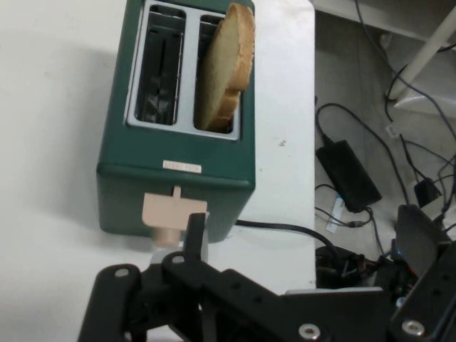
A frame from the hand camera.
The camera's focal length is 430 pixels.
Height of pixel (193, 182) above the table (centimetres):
16
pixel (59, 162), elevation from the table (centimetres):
0
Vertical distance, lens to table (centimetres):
46
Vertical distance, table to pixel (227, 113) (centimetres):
16
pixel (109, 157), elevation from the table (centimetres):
16
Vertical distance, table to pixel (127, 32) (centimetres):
15
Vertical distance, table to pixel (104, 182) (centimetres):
14
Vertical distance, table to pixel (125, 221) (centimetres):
5
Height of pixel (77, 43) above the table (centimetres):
0
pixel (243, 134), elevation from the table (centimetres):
16
